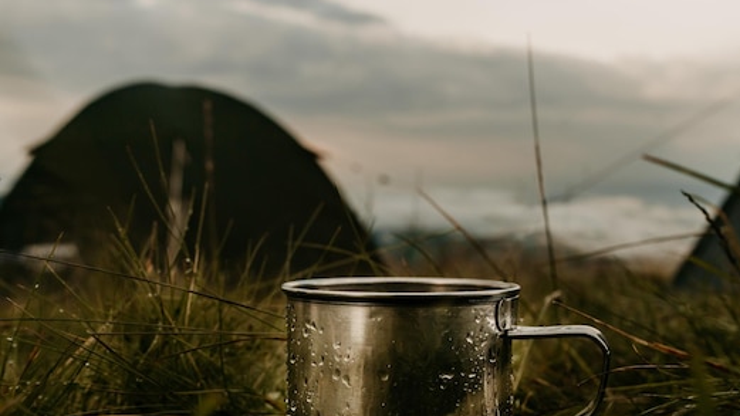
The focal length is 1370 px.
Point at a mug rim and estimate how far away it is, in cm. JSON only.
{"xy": [398, 288], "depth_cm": 54.0}
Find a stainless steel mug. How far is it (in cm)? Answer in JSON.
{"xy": [406, 371], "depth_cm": 46.2}
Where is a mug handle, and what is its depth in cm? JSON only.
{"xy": [585, 409], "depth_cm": 48.4}
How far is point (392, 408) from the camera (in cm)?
46.4
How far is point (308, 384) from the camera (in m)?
0.48
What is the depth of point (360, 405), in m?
0.47
